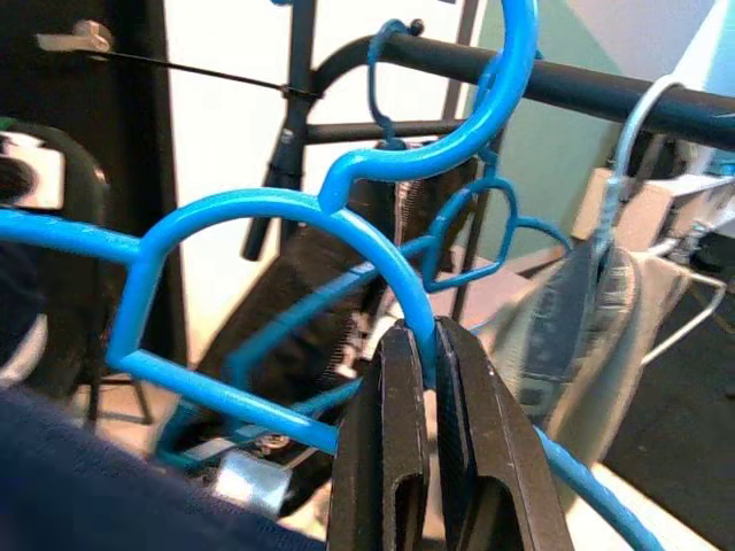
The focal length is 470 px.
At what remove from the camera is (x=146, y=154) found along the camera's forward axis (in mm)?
866

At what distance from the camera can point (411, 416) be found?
0.244 ft

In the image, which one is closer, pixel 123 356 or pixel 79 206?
pixel 123 356

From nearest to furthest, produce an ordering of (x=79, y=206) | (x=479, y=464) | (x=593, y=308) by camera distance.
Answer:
(x=479, y=464) → (x=593, y=308) → (x=79, y=206)

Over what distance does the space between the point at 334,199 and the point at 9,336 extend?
65.6 centimetres

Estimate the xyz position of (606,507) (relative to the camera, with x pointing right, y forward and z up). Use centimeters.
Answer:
(6.1, 11.8, -6.1)

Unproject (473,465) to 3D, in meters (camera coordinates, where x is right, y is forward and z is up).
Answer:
(0.015, 0.068, -0.029)

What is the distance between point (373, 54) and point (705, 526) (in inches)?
43.51

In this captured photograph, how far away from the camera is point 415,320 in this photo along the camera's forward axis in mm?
103

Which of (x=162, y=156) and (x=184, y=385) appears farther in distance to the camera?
(x=162, y=156)

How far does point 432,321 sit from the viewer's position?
103 mm

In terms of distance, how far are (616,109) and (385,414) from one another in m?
0.203

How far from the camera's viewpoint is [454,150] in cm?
10.7

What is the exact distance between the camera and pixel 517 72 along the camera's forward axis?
10.6 cm

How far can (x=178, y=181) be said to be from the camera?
35.62 inches

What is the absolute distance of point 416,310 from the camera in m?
0.105

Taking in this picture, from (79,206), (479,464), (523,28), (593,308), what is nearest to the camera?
(479,464)

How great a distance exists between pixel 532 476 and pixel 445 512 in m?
0.017

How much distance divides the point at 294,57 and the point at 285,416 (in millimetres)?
271

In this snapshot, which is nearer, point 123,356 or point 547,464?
point 547,464

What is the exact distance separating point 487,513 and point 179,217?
0.086m

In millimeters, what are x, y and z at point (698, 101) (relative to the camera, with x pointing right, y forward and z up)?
(137, 191, 70)

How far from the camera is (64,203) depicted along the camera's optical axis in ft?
2.336
